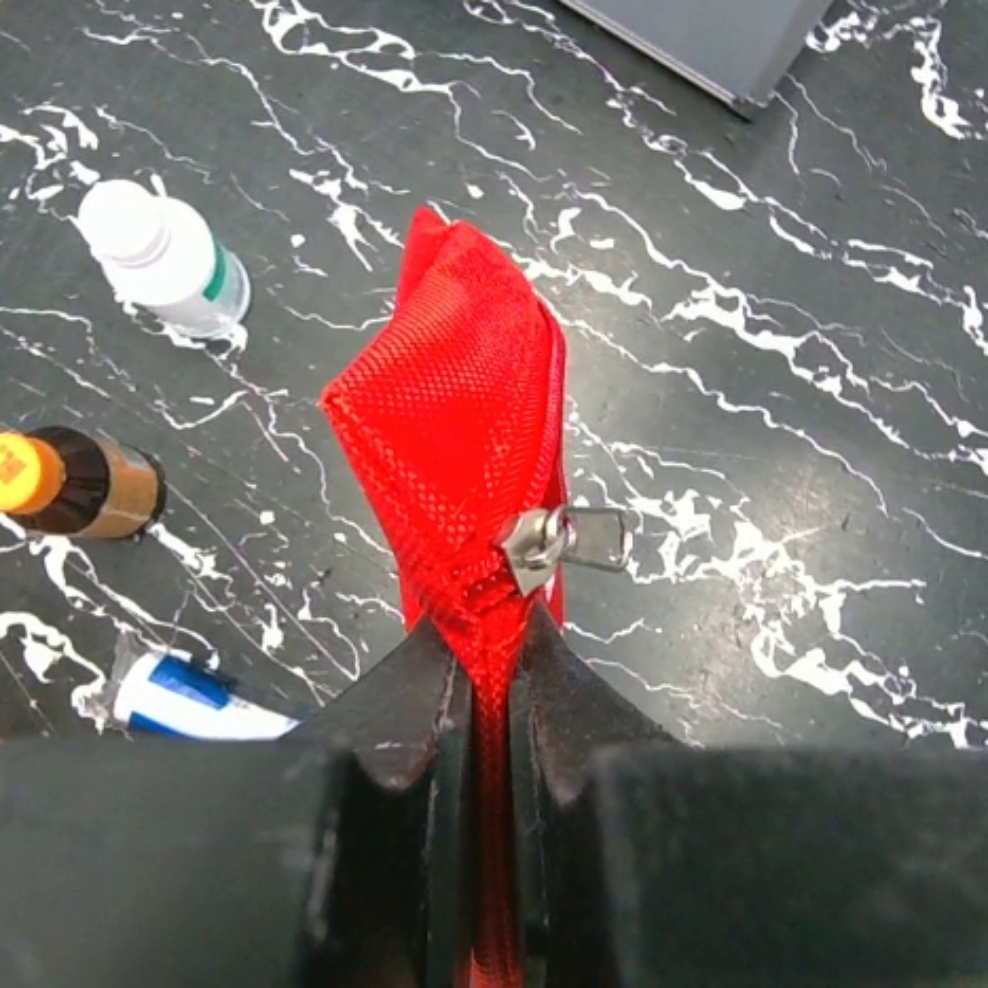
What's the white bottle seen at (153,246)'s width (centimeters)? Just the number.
4.5

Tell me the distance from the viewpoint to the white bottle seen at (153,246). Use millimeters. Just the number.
312

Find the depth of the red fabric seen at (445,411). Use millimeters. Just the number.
93

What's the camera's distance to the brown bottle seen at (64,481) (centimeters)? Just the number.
31.2

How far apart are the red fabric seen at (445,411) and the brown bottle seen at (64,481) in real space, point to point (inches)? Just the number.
10.7

